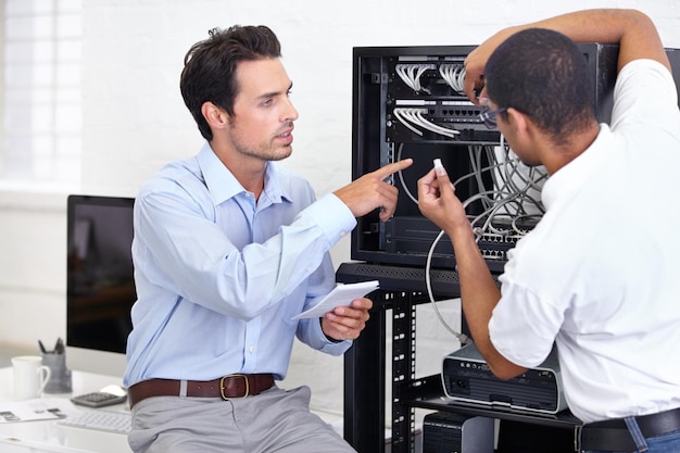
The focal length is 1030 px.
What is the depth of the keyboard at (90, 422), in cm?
259.4
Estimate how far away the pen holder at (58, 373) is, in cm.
294.5
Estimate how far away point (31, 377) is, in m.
2.814
